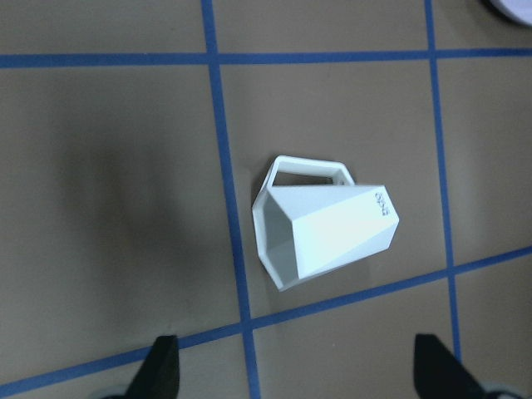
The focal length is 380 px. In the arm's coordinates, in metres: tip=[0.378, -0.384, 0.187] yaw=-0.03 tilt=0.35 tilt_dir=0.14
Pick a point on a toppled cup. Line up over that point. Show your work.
Toppled cup: at (324, 229)
Where the gripper would land: (210, 257)
Offset right in the picture ~ 0.075 m
Offset up in the picture ~ 0.029 m
Picture right, in the arm's axes = (cos(yaw), sin(yaw)) = (cos(-0.03), sin(-0.03)) = (1.000, -0.030)
Picture up, in the arm's axes = (-sin(yaw), cos(yaw)) = (0.030, 1.000)
Move = offset right * picture right + offset up * picture up = 0.075 * (1.000, -0.030) + 0.029 * (0.030, 1.000) = (0.076, 0.027) m
Goal = tip + move = (0.378, -0.384) + (0.076, 0.027) = (0.454, -0.357) m
Distance to move = sqrt(0.076**2 + 0.027**2) = 0.081 m
Lined up to begin with (within 0.02 m)? 0.081 >= 0.02, so no
